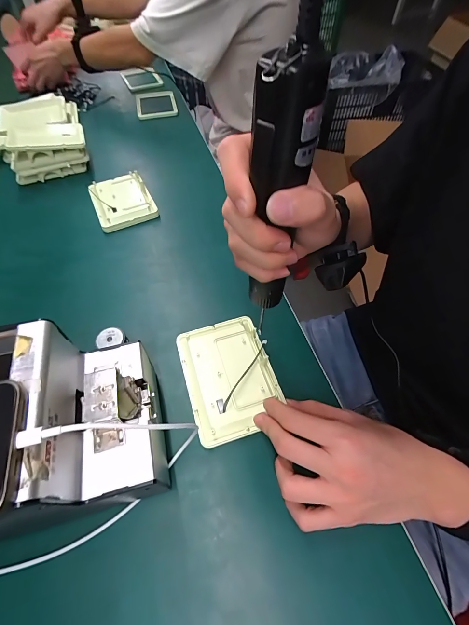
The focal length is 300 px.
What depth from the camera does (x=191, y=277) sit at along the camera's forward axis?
43.7cm

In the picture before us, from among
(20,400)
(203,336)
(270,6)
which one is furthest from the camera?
(270,6)

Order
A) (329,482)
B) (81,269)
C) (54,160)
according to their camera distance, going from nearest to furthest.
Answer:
(329,482)
(81,269)
(54,160)

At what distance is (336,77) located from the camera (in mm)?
1627

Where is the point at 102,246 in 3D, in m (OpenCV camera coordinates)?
(-0.216, -0.108, 0.472)

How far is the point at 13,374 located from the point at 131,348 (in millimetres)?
101

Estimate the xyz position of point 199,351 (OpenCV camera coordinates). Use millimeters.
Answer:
(-42, 46, 355)

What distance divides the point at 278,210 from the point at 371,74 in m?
1.847

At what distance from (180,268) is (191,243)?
5.0 centimetres

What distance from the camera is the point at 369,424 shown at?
0.285m

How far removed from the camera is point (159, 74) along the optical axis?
766 millimetres

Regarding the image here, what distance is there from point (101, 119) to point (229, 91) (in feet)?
1.108

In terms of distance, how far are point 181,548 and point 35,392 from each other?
19.4 cm

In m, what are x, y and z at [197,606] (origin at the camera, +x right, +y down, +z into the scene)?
(-0.031, 0.240, 0.252)

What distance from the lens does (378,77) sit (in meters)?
1.475

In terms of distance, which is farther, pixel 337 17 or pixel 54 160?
pixel 337 17

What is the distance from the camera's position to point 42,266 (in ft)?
1.459

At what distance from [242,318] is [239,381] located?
0.290 ft

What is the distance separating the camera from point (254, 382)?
0.335 m

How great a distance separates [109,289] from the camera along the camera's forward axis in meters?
0.419

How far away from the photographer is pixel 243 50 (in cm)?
67.1

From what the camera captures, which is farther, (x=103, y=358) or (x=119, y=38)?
(x=119, y=38)

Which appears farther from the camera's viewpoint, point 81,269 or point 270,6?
point 270,6
